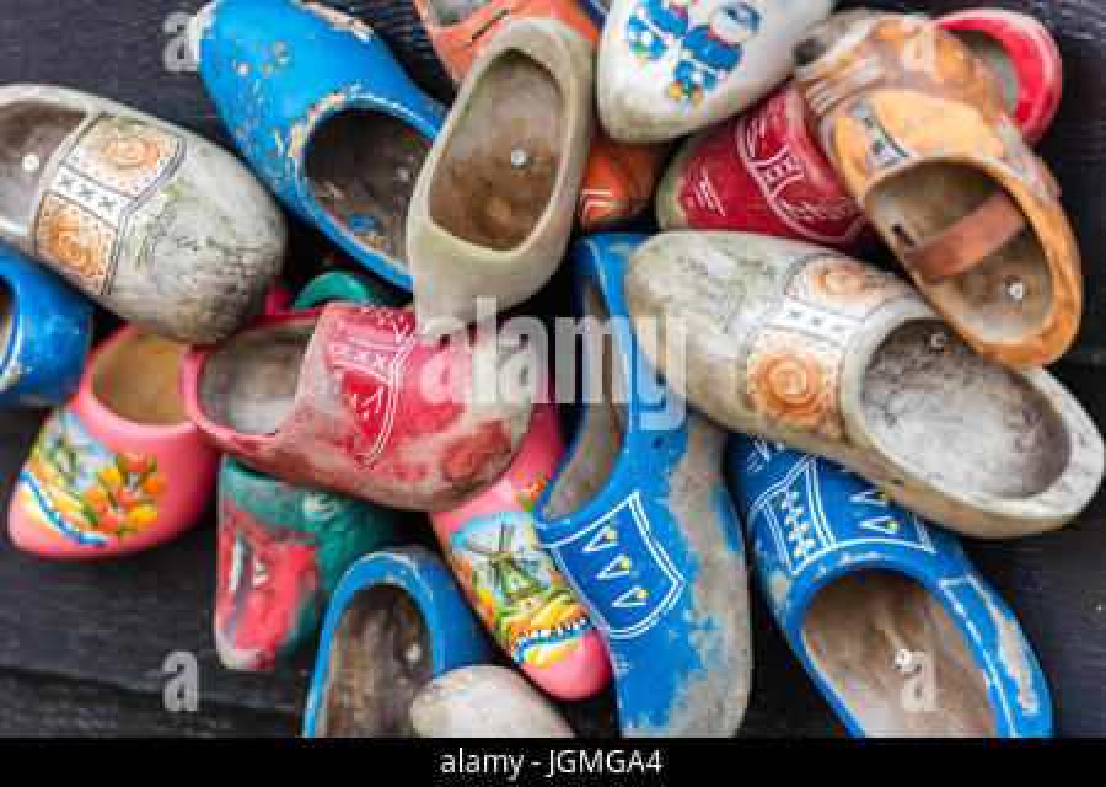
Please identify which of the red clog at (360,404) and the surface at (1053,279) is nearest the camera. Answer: The surface at (1053,279).
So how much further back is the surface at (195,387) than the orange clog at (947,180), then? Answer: 16.1 cm.
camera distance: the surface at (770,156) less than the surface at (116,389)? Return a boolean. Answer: True
